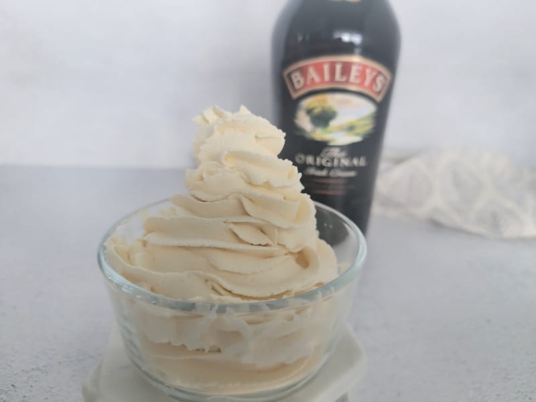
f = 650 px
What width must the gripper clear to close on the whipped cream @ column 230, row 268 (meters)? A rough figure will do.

I'd say 0.09 meters.

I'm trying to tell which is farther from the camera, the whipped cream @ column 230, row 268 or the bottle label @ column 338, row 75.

The bottle label is the more distant one.

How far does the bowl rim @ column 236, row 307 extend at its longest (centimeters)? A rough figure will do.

Looks like 9 centimeters.

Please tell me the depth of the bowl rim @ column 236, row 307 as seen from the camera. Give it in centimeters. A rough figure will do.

23 centimeters from the camera.

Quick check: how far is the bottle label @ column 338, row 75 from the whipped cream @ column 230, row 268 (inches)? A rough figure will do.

About 6 inches.

